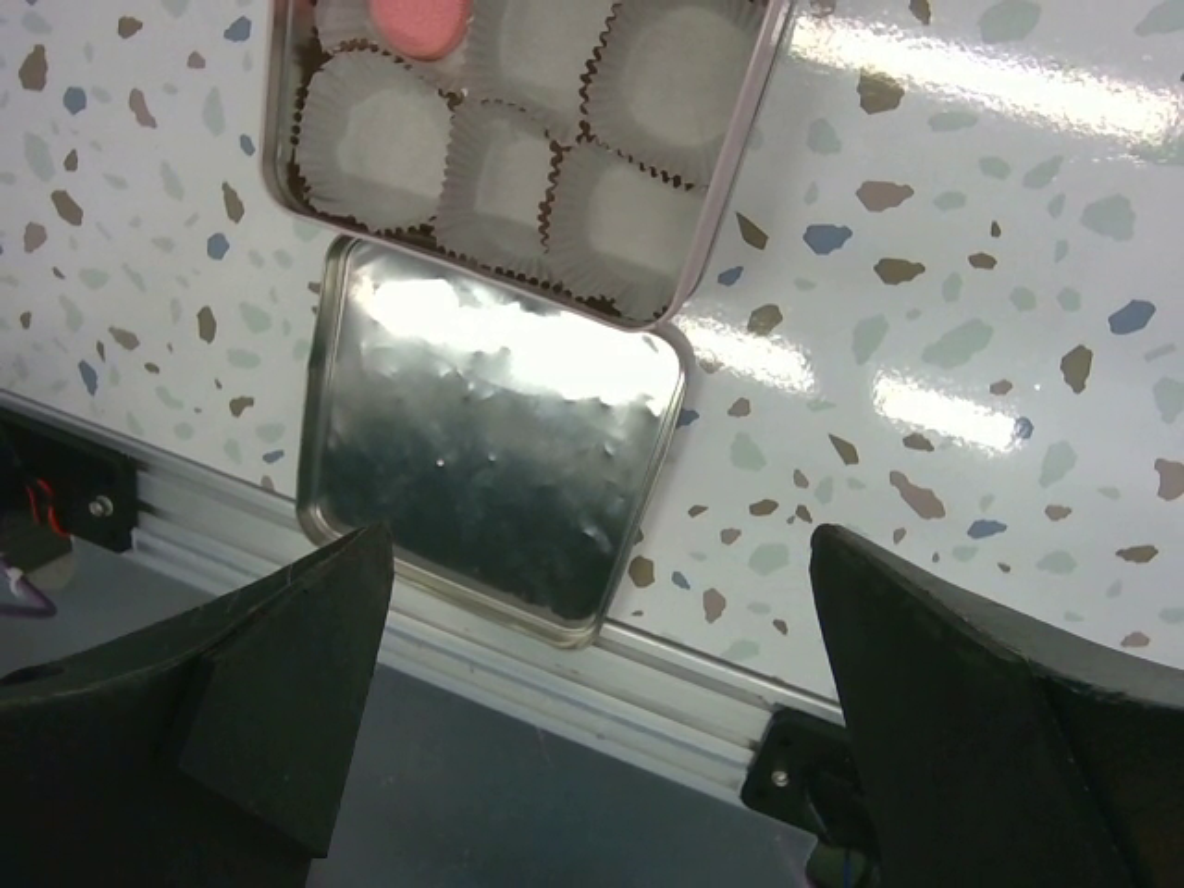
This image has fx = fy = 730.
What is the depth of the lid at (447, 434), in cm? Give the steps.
True size: about 19.0 cm
Endpoints: (309, 388), (645, 502)
Size in the image = sqrt((645 - 309)^2 + (502 - 388)^2) = 355 px
Distance = focal length * true size / size in the image = 730 * 19.0 / 355 = 39.1 cm
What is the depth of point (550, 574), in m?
0.39
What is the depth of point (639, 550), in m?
0.38
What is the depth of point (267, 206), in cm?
36.3
